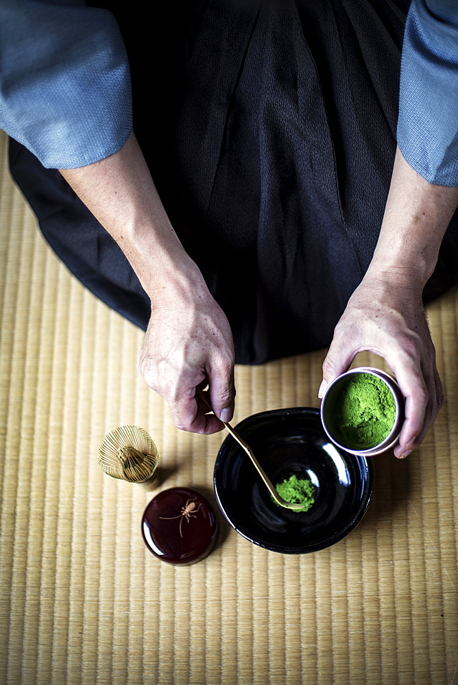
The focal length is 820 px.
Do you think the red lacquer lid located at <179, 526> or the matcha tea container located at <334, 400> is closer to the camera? the matcha tea container
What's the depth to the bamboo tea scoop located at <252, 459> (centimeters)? 65.7 cm
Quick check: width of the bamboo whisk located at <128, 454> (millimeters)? 52 mm
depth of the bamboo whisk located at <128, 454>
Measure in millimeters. 705 mm
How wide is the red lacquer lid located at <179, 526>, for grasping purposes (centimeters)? 6.7 cm
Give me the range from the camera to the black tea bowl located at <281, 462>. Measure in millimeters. 704 mm
